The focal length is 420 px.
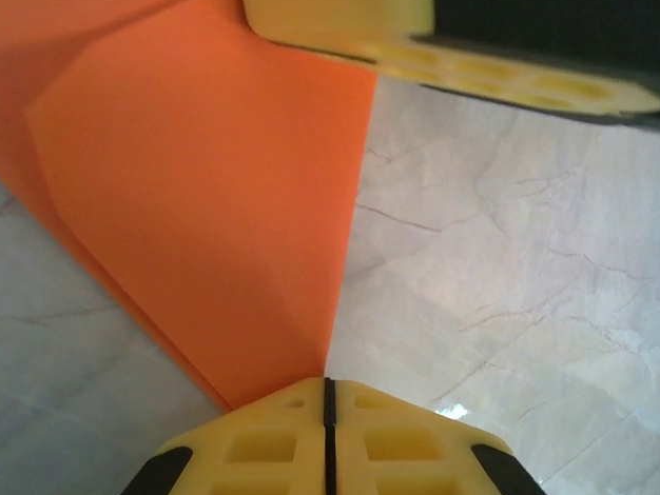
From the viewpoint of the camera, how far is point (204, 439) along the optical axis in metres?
0.065

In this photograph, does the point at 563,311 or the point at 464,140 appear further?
the point at 563,311

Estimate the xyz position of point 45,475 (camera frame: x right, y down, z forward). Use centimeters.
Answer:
(-4.6, 3.7, 6.5)

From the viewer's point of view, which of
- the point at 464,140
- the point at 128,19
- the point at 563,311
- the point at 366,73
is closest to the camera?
the point at 128,19

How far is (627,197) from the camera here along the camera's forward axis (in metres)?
0.173

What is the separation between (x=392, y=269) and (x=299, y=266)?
0.089 feet

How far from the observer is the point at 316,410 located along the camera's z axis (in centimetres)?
7.4

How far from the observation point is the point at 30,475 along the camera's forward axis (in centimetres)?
6.4

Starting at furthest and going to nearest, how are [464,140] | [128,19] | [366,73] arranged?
[464,140] > [366,73] > [128,19]

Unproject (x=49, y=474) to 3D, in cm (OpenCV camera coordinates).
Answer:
(-4.5, 3.7, 6.6)

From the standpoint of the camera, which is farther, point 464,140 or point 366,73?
point 464,140

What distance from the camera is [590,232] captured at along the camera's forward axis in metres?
0.159

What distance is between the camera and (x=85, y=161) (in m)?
0.062

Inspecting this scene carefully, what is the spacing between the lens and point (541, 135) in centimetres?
13.0

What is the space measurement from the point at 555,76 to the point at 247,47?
5.0 cm

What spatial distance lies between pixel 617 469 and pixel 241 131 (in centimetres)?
25.6

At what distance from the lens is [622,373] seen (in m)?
0.200

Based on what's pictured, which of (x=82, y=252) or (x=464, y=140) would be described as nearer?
(x=82, y=252)

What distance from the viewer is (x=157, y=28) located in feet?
0.213

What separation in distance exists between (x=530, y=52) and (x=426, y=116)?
60 mm

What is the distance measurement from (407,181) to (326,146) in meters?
0.025

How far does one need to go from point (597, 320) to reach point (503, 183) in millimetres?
95

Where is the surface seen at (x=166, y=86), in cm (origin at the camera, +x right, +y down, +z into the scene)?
(-2.7, -2.6, 6.7)
